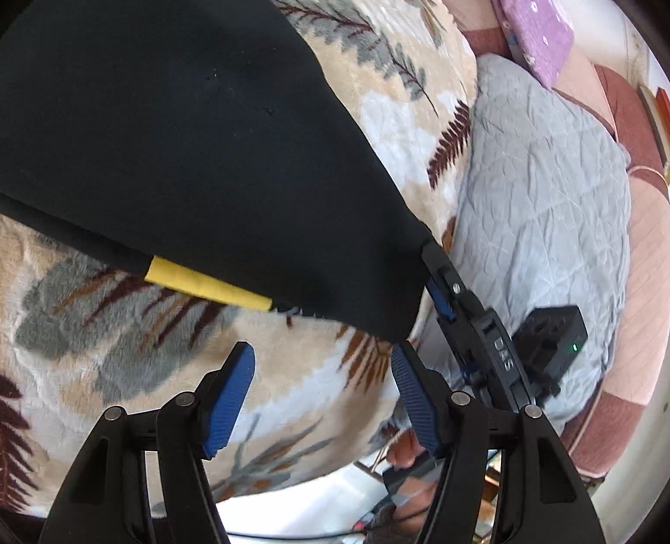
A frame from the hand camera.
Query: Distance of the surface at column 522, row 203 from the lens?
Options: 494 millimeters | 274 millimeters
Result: 274 millimeters
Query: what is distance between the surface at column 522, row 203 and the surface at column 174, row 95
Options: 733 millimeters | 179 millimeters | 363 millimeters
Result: 363 millimeters
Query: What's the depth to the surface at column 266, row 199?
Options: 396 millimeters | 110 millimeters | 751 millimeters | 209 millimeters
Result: 110 millimeters
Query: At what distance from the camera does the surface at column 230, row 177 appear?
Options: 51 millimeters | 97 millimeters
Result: 97 millimeters
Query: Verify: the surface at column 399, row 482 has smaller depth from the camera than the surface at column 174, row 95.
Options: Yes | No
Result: No
